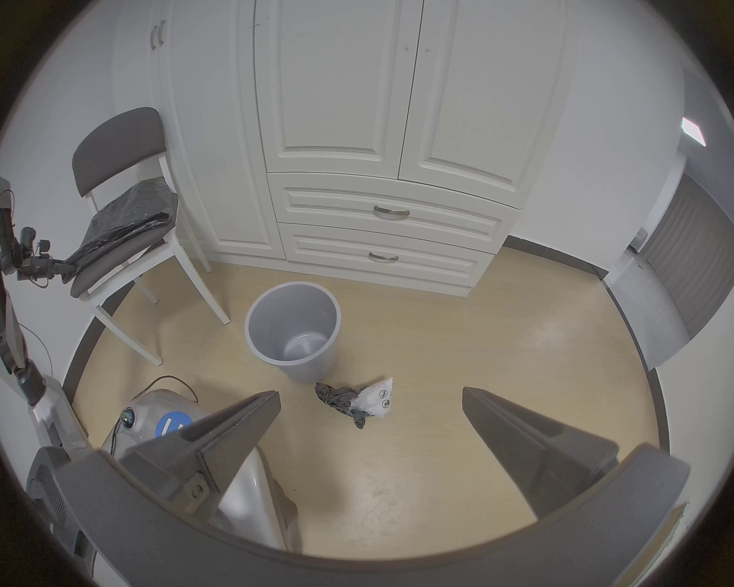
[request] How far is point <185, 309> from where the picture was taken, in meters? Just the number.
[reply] 0.678
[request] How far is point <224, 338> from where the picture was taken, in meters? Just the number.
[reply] 0.626
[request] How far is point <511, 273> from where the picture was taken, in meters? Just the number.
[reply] 0.993
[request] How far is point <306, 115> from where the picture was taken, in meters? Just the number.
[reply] 0.386
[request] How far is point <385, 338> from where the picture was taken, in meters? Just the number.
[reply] 0.693
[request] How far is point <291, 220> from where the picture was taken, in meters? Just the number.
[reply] 0.643
